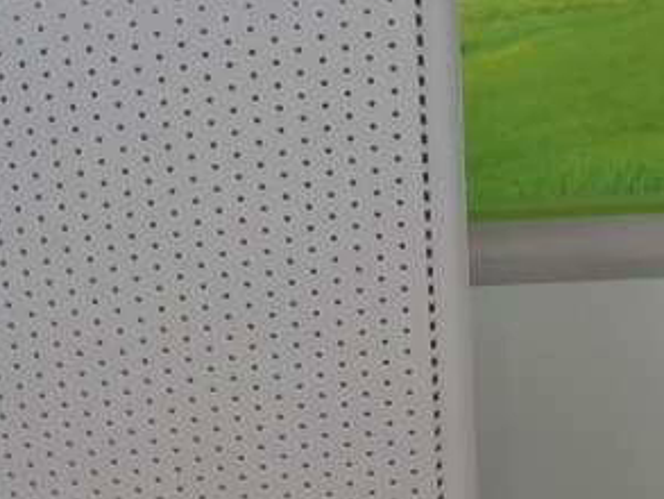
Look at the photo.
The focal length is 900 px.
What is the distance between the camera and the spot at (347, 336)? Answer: approximately 26.8 in
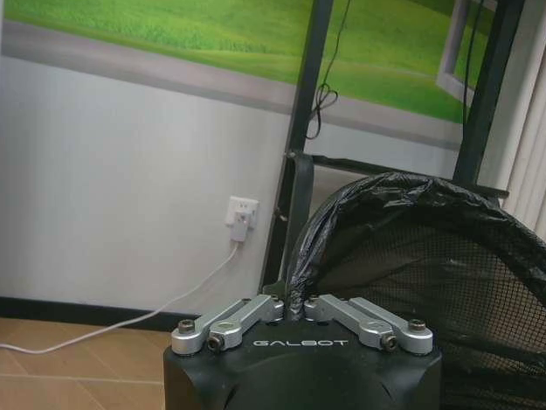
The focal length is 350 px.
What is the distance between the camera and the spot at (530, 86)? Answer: approximately 37.5 in
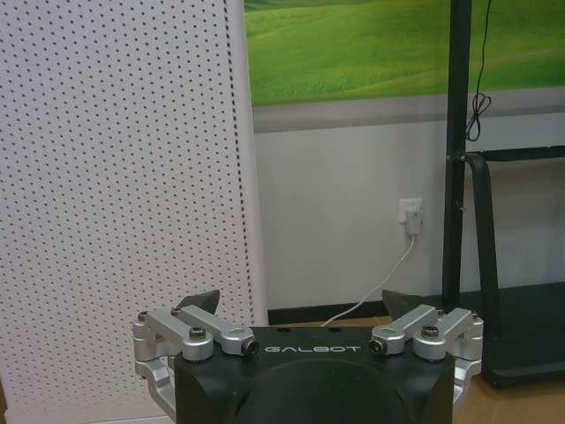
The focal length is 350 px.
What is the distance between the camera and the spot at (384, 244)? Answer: approximately 48.4 in
